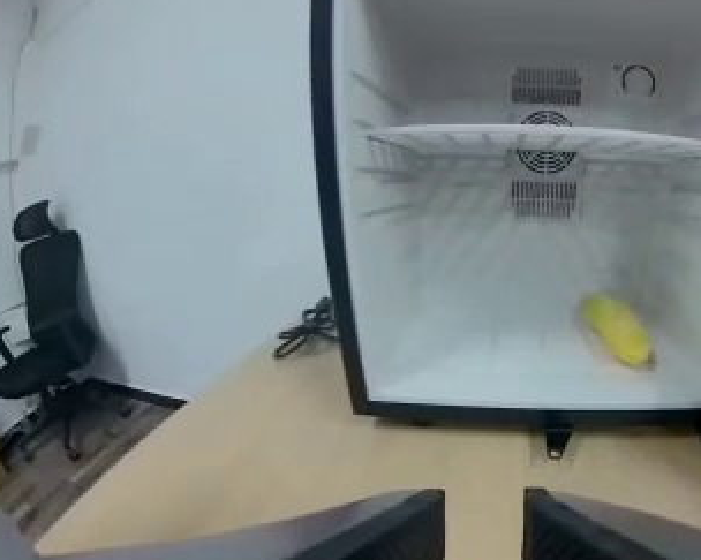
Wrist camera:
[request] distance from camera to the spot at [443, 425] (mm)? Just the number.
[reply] 359
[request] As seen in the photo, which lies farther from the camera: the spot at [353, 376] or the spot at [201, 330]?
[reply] spot at [201, 330]
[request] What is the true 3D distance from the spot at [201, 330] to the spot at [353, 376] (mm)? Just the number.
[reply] 1401
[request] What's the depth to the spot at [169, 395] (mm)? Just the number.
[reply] 1850
